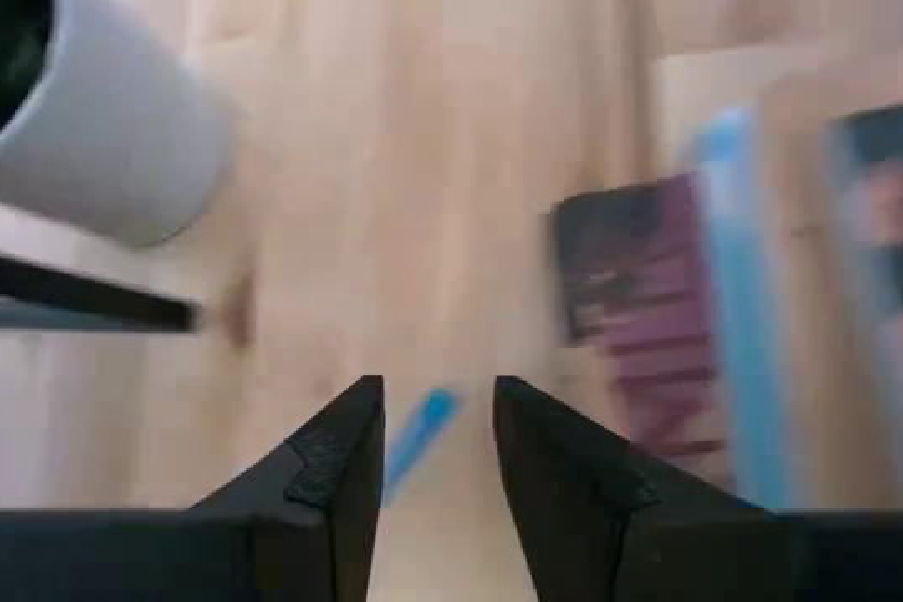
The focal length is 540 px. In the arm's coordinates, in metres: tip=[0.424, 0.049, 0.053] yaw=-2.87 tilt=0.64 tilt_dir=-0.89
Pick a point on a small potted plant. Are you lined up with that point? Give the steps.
Small potted plant: at (34, 102)
Spot straight below the gripper: (482, 411)
Offset right in the picture ≈ -0.100 m
Offset up in the picture ≈ 0.074 m
Picture right, in the arm's axes = (cos(yaw), sin(yaw)) = (cos(-2.87), sin(-2.87)) = (-0.963, -0.268)
Picture up, in the arm's axes = (-sin(yaw), cos(yaw)) = (0.268, -0.963)
Move = offset right × picture right + offset up × picture up = -0.100 × (-0.963, -0.268) + 0.074 × (0.268, -0.963) = (0.116, -0.044) m
Goal = tip + move = (0.424, 0.049) + (0.116, -0.044) = (0.540, 0.005) m
Distance to move = √(0.116² + (-0.044)²) = 0.124 m
Lined up (within 0.02 m)? 0.124 ≥ 0.02, so no
